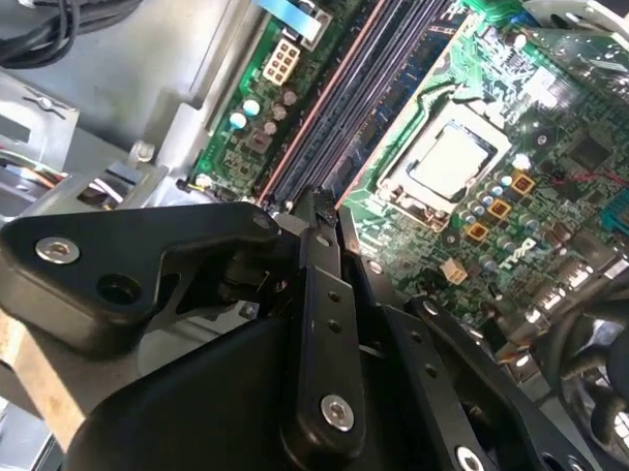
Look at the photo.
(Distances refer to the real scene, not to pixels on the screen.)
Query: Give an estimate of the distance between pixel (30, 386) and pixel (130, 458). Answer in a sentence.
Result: The vector from pixel (30, 386) to pixel (130, 458) has a length of 2.9 centimeters.
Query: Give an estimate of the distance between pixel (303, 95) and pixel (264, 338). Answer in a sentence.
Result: The vector from pixel (303, 95) to pixel (264, 338) has a length of 15.1 centimeters.
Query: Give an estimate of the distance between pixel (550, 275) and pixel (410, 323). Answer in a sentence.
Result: The vector from pixel (550, 275) to pixel (410, 323) has a length of 22.4 centimeters.
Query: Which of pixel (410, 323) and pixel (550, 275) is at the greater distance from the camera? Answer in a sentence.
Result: Of pixel (410, 323) and pixel (550, 275), the more remote from the camera is pixel (550, 275).
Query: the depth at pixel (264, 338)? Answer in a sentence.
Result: Along the camera's viewing axis, pixel (264, 338) is 8.2 centimeters out.
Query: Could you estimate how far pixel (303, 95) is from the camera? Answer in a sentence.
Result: The distance from the camera to pixel (303, 95) comes out to 20.3 centimeters.
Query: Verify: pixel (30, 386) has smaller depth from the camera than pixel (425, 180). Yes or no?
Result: yes
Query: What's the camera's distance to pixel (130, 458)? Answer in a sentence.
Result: As far as I can tell, pixel (130, 458) is 5.0 centimeters from the camera.
